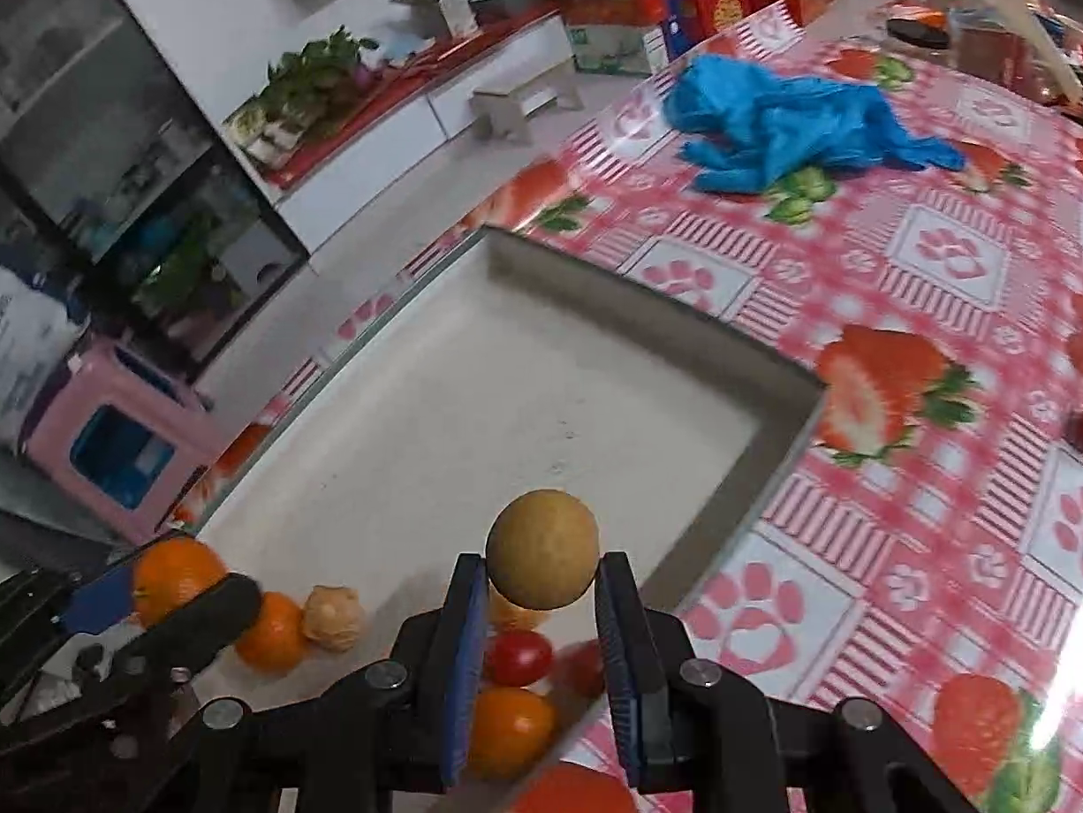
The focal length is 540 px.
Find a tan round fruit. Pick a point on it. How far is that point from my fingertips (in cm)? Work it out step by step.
Where the fingertips would meet: at (542, 585), depth ≈ 12.9 cm
Tan round fruit: at (544, 547), depth ≈ 11.1 cm
Ahead = object depth - fingertip depth = 11.1 - 12.9 = -1.8 cm
Right of the fingertips ≈ 0.0 cm
Down from the fingertips ≈ -1.3 cm
Total distance = sqrt(ahead^2 + right^2 + down^2) = sqrt((-1.8)^2 + 0.0^2 + (-1.3)^2) = 2.2 cm
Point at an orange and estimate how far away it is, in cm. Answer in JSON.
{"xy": [177, 571], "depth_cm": 13.2}
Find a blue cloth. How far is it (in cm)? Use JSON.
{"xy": [770, 124], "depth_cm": 29.2}
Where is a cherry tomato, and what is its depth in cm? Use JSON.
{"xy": [519, 655], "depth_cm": 18.5}
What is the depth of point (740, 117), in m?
0.315
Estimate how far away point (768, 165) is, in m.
0.286
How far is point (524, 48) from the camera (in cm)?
144.9
